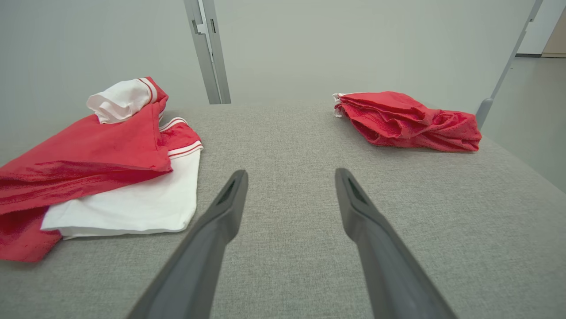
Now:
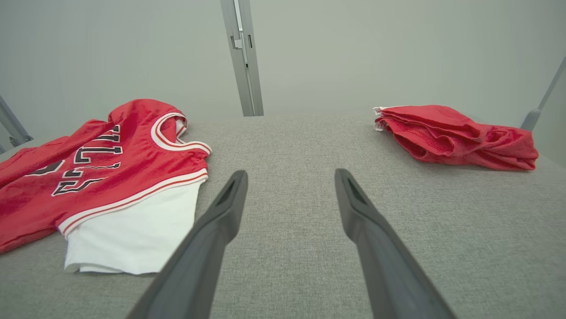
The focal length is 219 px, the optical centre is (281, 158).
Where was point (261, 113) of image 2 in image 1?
[228, 101]
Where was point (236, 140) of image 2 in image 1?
[195, 128]
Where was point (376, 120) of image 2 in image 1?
[336, 106]
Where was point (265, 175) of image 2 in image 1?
[222, 162]
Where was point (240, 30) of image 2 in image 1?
[202, 14]
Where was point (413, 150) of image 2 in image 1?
[367, 134]
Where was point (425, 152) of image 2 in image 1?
[377, 136]
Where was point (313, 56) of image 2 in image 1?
[280, 43]
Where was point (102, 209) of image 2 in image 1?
hidden
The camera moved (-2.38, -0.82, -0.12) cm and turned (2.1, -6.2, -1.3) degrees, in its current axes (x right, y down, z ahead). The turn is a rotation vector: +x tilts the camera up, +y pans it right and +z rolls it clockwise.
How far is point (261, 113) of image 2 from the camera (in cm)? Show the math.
In image 1: (228, 101)
Lens distortion: small
With the camera's turn undone = (228, 101) rotated by (-2.1, 6.2, 1.3) degrees = (254, 110)
Shift in x = 254 − 261 = -7 px, too small to triangulate
Depth ≈ 79.5 cm
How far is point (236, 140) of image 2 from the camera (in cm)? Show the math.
In image 1: (195, 128)
Lens distortion: small
With the camera's turn undone = (195, 128) rotated by (-2.1, 6.2, 1.3) degrees = (222, 135)
Shift in x = 222 − 236 = -14 px
Pixels from centre = 222 − 281 = -59 px
Depth = (focal length × move right − pixels from centre × move ahead) ÷ shift = (219 × (-2.38) − (-59) × (-0.12)) ÷ (-14) = (-521.22 − 7.08) ÷ (-14) = -528.3 ÷ (-14) = 37.7 cm
